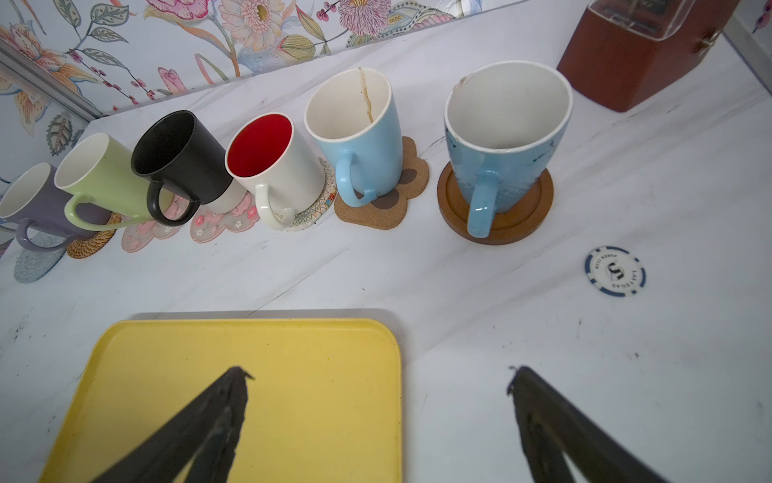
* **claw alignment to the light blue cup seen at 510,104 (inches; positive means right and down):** (4.5, -2.8)
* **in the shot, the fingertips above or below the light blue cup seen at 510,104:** below
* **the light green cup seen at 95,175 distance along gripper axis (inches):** 10.4
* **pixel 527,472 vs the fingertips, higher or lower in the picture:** lower
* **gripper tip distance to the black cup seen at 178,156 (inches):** 12.4
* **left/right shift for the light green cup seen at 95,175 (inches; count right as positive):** -13.4
